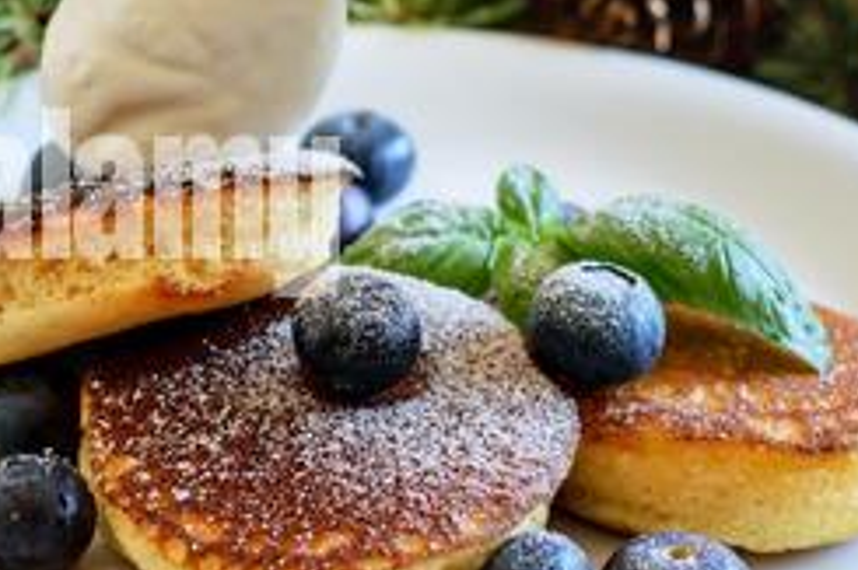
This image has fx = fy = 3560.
Taking depth into account, the golden pancake seen at (x=92, y=260) and the pancake with blueberries seen at (x=320, y=470) are 4.1 centimetres apart.
